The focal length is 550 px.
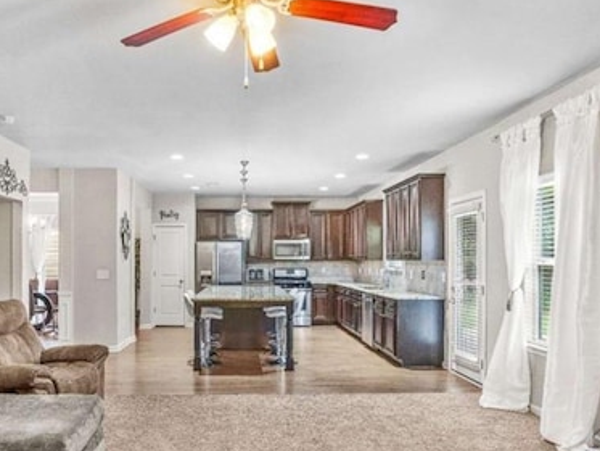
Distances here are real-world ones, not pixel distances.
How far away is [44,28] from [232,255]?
312 inches

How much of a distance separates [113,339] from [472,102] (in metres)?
5.67

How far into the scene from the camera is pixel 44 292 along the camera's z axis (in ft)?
34.1

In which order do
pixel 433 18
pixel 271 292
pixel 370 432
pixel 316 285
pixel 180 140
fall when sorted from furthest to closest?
pixel 316 285
pixel 271 292
pixel 180 140
pixel 370 432
pixel 433 18

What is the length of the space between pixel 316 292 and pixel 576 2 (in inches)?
331

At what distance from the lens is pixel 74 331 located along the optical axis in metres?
7.54

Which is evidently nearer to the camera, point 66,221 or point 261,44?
point 261,44

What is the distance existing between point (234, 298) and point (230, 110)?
243 cm

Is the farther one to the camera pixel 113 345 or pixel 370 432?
pixel 113 345

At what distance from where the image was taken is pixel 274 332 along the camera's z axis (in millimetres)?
7652

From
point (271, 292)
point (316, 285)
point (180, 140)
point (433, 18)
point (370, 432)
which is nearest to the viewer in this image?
point (433, 18)

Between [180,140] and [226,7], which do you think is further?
[180,140]

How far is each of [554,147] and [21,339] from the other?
4.64 meters

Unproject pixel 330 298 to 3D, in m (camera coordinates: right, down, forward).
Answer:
(0.58, 1.48, 10.97)

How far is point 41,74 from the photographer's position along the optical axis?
12.4 ft

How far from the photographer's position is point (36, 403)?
3.16 meters

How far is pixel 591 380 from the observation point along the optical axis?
3.90 m

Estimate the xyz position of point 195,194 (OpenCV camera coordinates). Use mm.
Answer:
(-2137, -629, 10925)

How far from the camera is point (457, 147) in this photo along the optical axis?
6646 mm

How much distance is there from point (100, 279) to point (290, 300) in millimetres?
2994

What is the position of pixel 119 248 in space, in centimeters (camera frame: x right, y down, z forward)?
(-264, 34, 774)

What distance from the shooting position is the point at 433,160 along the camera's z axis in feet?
24.4

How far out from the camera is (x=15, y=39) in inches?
124
